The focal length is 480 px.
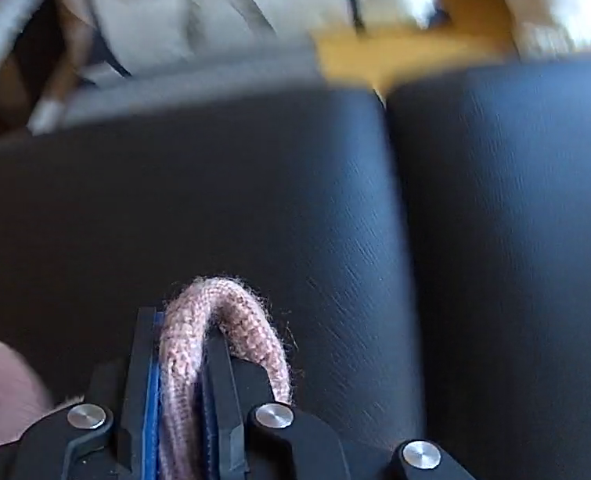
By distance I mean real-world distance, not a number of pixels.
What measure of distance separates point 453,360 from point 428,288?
2.9 cm

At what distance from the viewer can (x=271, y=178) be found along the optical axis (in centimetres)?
21.4

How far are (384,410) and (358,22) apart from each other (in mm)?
508

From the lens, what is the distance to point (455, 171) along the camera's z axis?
0.646 ft

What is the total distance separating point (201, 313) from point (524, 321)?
0.366 feet

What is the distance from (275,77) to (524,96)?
37.7 centimetres

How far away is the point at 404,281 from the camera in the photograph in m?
0.173

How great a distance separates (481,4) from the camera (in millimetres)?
561

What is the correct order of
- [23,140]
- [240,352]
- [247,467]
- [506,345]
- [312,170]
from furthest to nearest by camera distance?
[23,140], [312,170], [506,345], [240,352], [247,467]

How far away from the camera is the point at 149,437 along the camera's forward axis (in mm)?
84

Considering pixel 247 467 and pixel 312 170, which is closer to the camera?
pixel 247 467

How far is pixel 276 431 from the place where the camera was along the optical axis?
85 mm

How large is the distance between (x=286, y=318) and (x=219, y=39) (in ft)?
1.558

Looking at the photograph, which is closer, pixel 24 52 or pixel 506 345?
pixel 506 345

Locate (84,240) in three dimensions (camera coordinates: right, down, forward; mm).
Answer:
(-99, 1, 212)

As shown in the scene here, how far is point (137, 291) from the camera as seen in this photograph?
19.1 centimetres

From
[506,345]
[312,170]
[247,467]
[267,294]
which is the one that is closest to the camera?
[247,467]

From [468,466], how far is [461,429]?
1.3cm

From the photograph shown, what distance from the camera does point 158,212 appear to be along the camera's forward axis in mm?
214

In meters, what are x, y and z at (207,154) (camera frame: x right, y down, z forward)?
(-0.042, -0.042, 0.231)

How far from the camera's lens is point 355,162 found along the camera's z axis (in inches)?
8.23

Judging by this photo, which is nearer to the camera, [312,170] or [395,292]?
[395,292]

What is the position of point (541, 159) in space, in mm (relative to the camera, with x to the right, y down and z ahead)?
(110, -31, 191)
